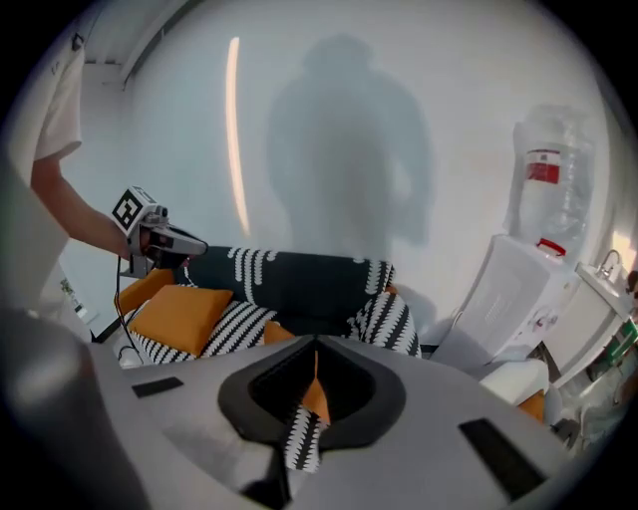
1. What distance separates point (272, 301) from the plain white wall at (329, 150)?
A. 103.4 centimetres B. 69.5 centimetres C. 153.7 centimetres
B
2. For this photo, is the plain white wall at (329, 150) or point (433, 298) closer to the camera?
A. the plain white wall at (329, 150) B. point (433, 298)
A
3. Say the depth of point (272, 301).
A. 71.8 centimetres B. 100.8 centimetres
A
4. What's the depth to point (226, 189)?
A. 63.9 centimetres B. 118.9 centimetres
A
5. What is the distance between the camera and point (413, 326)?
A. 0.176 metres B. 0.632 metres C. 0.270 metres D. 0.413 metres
D
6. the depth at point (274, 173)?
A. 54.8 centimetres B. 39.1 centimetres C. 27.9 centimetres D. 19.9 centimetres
A
